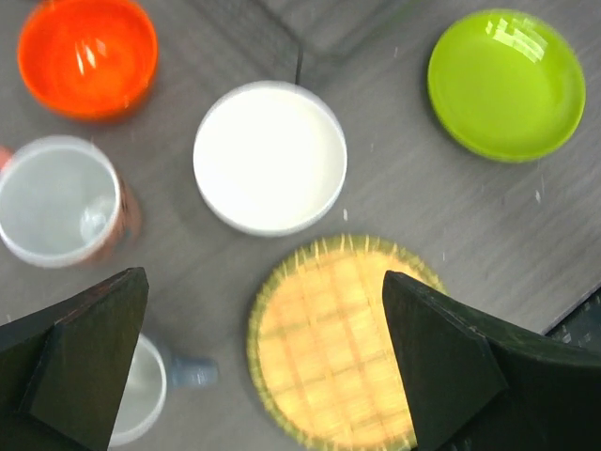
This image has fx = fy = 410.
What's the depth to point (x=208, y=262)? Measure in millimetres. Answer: 354
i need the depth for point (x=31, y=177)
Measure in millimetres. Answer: 262
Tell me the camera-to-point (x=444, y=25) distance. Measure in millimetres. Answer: 421
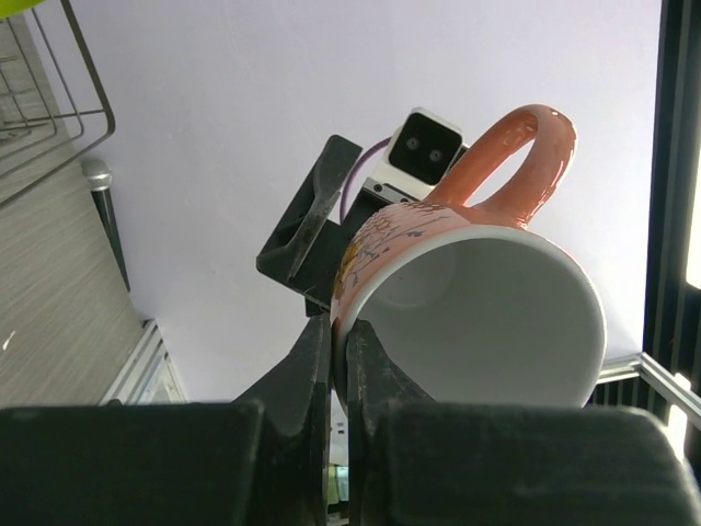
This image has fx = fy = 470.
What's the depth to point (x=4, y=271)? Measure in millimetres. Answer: 500
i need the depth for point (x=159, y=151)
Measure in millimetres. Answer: 745
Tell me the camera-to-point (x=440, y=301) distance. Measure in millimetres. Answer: 201
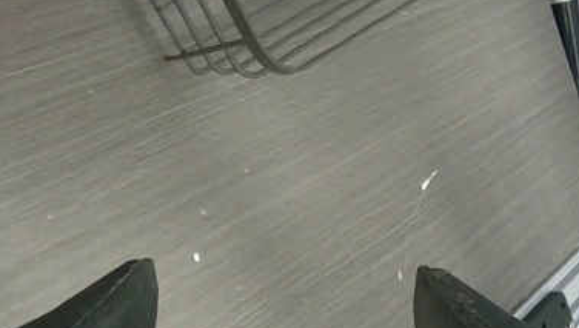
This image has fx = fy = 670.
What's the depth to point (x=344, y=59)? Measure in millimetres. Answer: 530
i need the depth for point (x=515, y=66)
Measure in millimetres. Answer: 677
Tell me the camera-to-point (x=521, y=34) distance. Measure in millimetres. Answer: 690
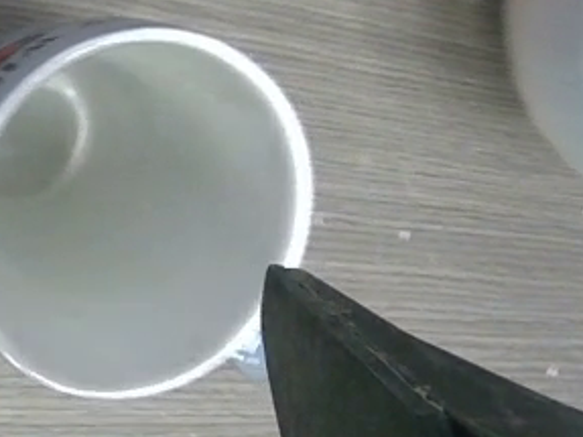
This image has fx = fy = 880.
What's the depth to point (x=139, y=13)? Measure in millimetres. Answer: 235
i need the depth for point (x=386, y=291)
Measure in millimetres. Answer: 308
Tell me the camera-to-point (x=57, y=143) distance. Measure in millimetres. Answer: 227
